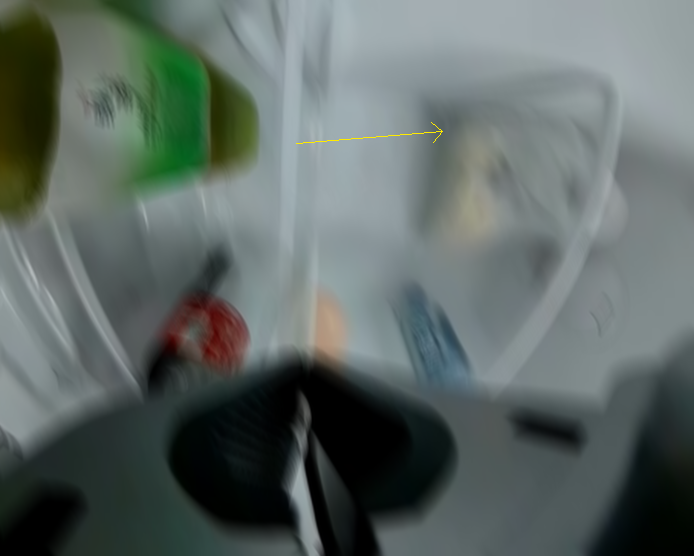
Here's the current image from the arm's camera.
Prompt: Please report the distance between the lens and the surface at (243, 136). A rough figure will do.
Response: around 184 mm

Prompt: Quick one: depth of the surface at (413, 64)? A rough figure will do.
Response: around 151 mm

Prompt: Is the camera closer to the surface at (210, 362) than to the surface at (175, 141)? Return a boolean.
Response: false

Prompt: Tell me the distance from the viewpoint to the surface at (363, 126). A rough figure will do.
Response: around 311 mm

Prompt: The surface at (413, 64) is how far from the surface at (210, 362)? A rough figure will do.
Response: around 357 mm

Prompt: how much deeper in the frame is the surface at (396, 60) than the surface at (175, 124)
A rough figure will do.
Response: around 70 mm

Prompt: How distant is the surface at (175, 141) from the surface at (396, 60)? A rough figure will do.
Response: around 188 mm

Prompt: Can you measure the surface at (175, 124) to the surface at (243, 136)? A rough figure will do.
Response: around 126 mm

